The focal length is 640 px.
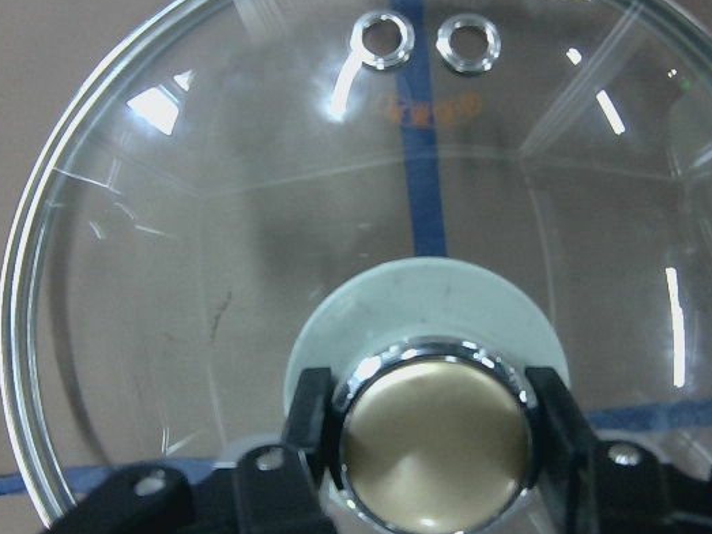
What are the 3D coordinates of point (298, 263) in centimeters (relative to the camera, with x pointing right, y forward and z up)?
(-1.8, 19.9, 0.1)

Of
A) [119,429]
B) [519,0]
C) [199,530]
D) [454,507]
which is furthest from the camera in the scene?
[119,429]

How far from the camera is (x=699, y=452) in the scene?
0.675 feet

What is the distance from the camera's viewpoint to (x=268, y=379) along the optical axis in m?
0.208

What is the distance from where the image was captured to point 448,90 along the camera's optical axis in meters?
0.186

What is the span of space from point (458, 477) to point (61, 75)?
0.540ft

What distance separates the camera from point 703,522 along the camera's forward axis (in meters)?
0.099

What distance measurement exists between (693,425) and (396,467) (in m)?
0.128

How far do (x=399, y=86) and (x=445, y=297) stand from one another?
7.2 centimetres

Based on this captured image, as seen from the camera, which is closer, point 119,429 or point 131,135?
point 131,135

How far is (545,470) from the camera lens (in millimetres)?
136

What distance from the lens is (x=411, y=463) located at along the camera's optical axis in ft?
0.417

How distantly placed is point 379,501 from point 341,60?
122 millimetres

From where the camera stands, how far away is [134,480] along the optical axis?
0.106 metres

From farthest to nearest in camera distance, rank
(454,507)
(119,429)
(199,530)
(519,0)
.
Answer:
(119,429)
(519,0)
(454,507)
(199,530)

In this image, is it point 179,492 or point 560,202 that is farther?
point 560,202

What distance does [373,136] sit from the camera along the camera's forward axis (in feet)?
0.623

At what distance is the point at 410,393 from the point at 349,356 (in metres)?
0.024

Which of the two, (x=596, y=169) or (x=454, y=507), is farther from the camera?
(x=596, y=169)

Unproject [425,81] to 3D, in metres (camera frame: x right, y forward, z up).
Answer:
(0.020, 0.185, 0.055)

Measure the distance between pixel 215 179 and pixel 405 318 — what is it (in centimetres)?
8.3

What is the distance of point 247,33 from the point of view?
18.5 centimetres

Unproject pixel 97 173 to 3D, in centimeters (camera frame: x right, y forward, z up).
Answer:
(-7.7, 19.3, 2.8)
